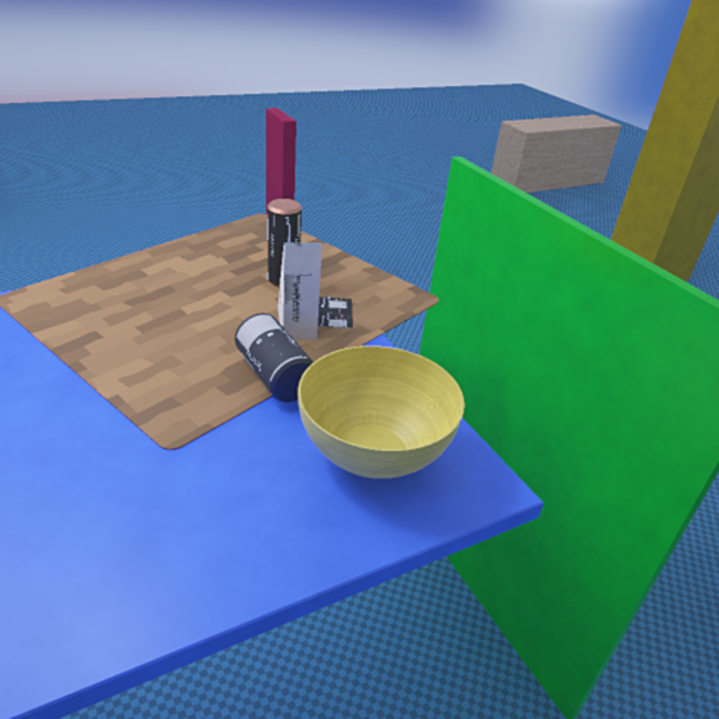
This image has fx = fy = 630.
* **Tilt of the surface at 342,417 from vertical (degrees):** 49°
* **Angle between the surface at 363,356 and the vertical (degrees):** 6°
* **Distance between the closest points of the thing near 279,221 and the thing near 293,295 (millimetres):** 63 millimeters
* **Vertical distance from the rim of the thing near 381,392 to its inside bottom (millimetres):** 86 millimeters
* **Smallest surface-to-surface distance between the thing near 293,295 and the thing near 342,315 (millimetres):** 6 millimeters
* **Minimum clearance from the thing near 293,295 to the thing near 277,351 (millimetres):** 20 millimeters
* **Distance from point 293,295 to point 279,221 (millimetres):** 158 millimeters
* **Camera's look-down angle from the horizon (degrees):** 35°
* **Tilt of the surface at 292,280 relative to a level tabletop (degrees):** 90°
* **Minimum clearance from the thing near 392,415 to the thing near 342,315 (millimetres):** 188 millimeters
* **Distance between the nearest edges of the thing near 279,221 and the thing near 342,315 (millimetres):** 50 millimeters
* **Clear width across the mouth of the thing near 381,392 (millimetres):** 177 millimeters
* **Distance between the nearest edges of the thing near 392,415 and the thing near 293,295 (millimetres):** 150 millimeters
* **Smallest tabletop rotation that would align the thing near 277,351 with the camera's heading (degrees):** 34°
